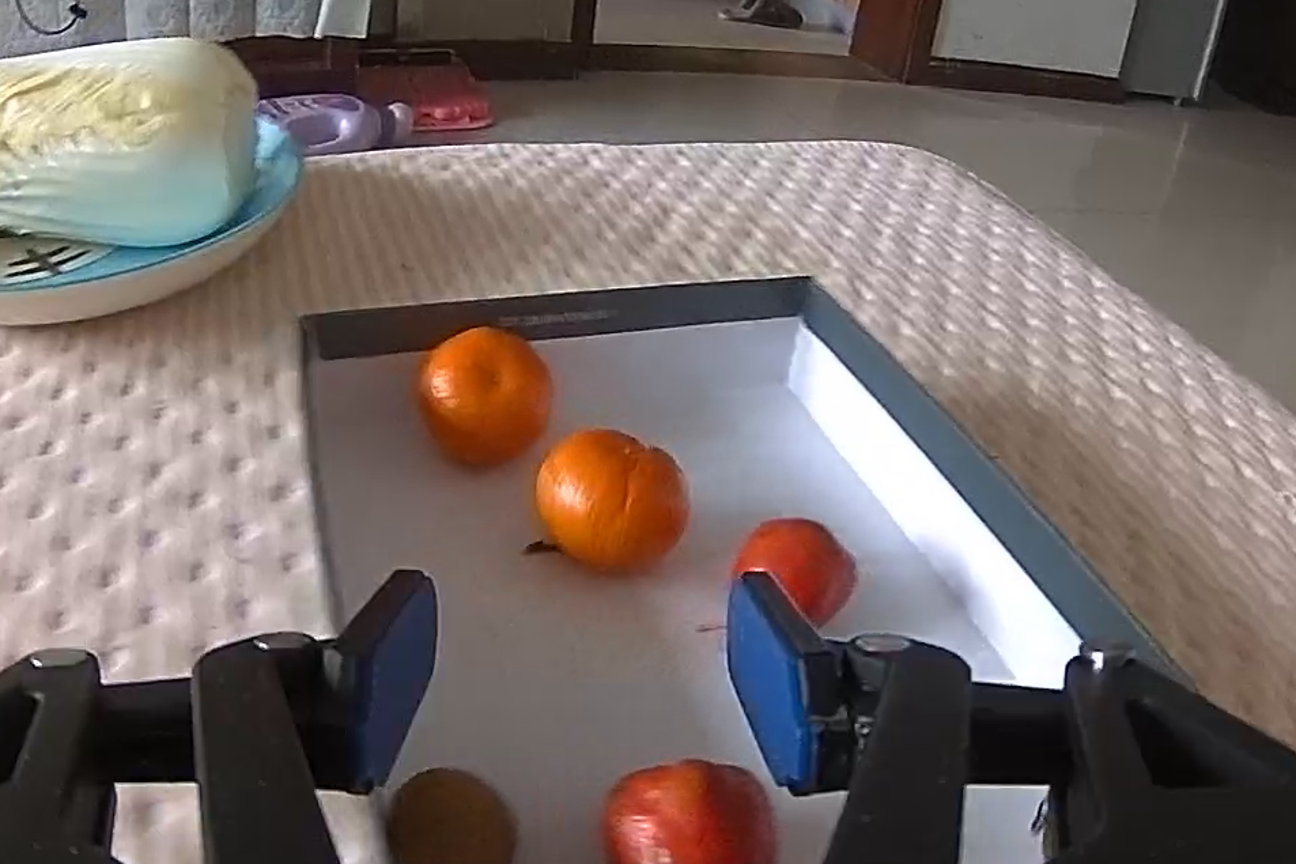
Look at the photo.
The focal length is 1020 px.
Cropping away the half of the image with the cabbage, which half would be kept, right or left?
right
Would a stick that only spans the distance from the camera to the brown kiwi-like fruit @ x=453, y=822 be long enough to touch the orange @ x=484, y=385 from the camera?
no
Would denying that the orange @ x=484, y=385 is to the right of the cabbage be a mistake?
yes
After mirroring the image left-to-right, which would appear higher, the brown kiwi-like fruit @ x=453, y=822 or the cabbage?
the cabbage
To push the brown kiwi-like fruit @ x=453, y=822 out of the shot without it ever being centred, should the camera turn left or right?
right
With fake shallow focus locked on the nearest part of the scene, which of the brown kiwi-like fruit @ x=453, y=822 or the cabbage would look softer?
the cabbage
